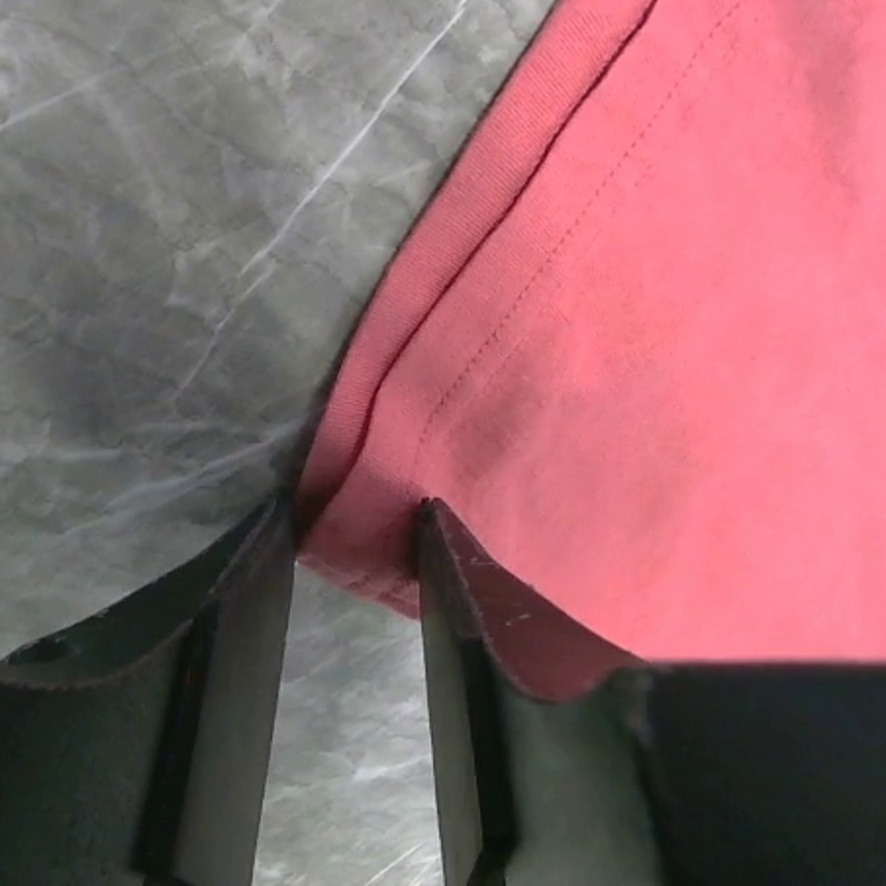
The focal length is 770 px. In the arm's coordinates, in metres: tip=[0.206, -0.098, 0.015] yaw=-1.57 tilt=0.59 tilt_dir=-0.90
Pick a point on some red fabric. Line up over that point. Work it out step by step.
Red fabric: at (687, 338)
Where the gripper would land: (349, 504)
Gap right in the picture ≈ 0.081 m
Gap up in the picture ≈ 0.021 m
Picture right, in the arm's axes = (cos(yaw), sin(yaw)) = (cos(-1.57), sin(-1.57)) = (0.001, -1.000)
Picture up, in the arm's axes = (-sin(yaw), cos(yaw)) = (1.000, 0.001)
Move = gap right · picture right + gap up · picture up = 0.081 · (0.001, -1.000) + 0.021 · (1.000, 0.001) = (0.021, -0.081) m
New position = tip + move = (0.206, -0.098) + (0.021, -0.081) = (0.227, -0.179) m
Length of the move = √(0.021² + (-0.081)²) = 0.084 m
Lined up before the move (within 0.02 m)? 0.084 ≥ 0.02, so no
